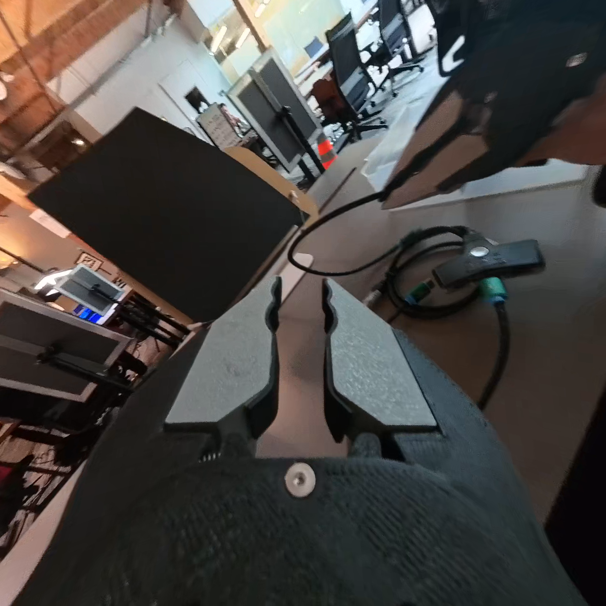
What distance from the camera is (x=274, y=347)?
8.8 centimetres

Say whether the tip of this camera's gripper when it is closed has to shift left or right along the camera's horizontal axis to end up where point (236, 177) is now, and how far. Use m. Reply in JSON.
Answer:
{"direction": "left", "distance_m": 0.126}

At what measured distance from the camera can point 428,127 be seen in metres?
0.220

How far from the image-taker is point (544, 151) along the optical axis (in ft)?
0.637

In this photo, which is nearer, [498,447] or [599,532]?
[498,447]

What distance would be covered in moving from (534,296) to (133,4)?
7.592 m

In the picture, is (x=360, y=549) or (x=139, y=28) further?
(x=139, y=28)

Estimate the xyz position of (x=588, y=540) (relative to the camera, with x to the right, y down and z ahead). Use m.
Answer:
(0.186, 0.155, 0.166)

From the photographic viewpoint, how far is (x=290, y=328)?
1.591ft

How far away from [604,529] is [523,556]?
0.225m

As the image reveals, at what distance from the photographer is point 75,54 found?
4.404 m

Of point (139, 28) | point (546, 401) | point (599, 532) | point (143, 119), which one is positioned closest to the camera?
point (599, 532)

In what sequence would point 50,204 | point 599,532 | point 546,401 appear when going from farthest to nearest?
point 50,204 > point 546,401 > point 599,532

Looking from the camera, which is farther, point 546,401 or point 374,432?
point 546,401

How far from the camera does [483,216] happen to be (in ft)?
1.211

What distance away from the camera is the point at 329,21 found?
15.393 ft

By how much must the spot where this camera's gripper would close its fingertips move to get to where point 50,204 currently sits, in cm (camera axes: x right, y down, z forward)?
(-46.2, -16.4, 31.3)

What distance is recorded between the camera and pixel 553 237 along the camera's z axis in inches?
11.53

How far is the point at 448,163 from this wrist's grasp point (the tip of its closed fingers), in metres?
0.164

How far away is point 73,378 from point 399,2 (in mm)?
4389

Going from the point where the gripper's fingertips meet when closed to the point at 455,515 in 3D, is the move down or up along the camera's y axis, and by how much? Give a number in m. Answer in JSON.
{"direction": "down", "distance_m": 0.053}

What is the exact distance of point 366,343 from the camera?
87 mm

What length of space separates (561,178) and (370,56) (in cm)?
392.1

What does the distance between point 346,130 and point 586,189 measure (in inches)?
124.39

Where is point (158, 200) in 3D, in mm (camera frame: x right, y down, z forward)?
(-265, -188, 468)

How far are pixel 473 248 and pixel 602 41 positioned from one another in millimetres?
178

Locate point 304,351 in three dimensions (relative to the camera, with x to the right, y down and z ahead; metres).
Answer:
(0.003, 0.081, 0.427)
